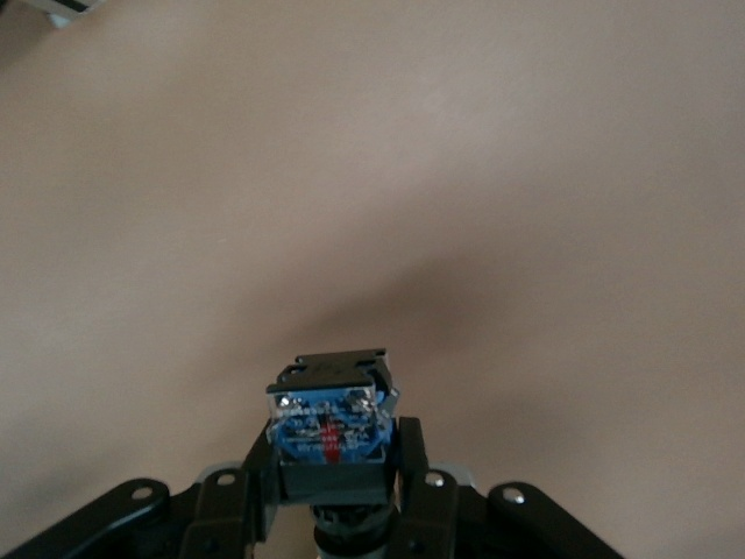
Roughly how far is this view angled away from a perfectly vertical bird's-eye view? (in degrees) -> 15
